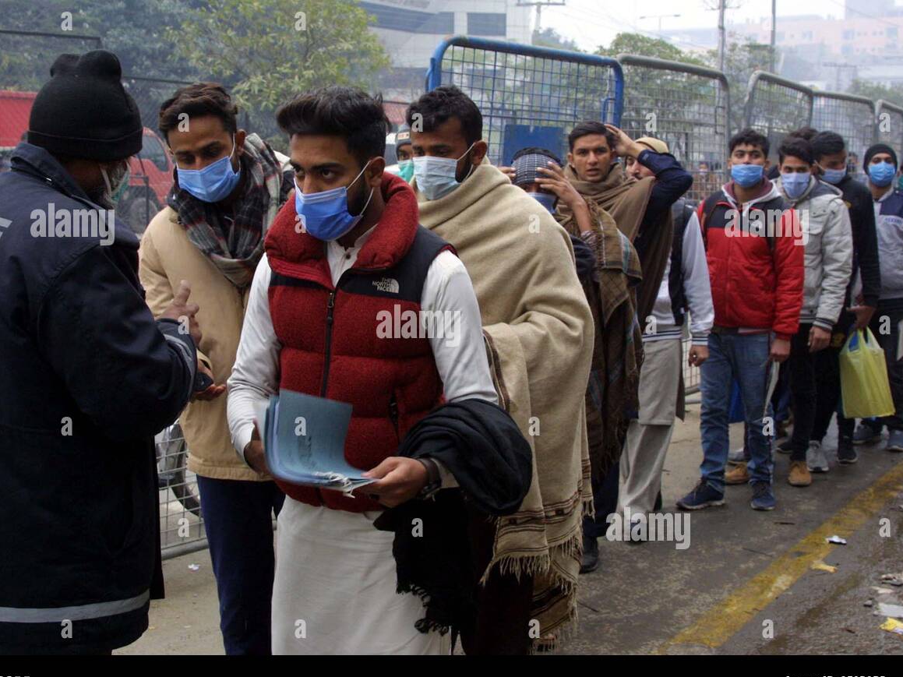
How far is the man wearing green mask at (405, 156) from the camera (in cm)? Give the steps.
Edges: (403, 132), (405, 180)
Real span ~ 32.2 cm
Span in the image = sqrt((405 - 403)**2 + (180 - 132)**2) = 48 px
Focal length ~ 1030 px
Depth = focal length * real span / span in the image = 1030 * 32.2 / 48 = 691.0 cm
